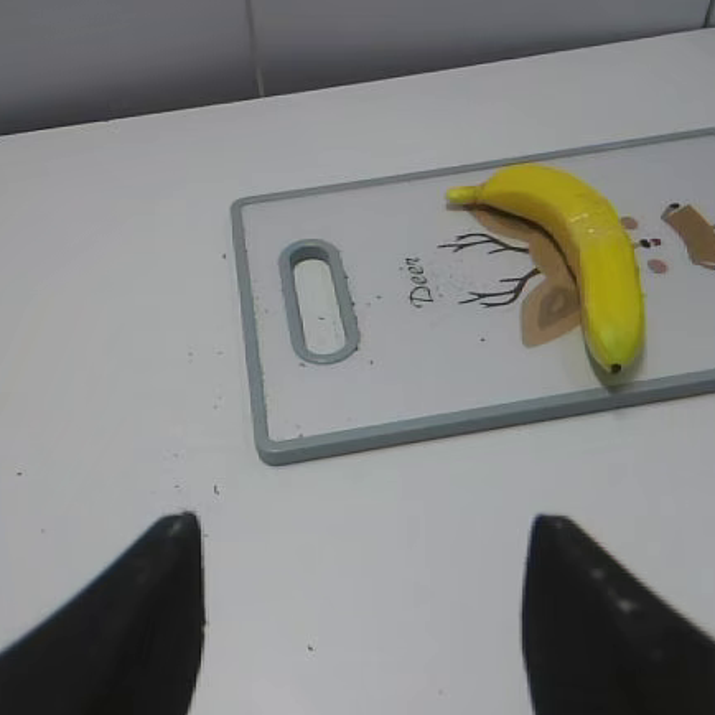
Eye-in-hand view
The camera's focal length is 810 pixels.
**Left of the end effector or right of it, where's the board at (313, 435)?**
left

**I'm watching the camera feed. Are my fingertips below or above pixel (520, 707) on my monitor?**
above

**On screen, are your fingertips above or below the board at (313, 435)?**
below

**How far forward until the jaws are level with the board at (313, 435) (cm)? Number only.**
28.7

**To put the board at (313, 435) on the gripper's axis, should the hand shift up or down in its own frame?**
down

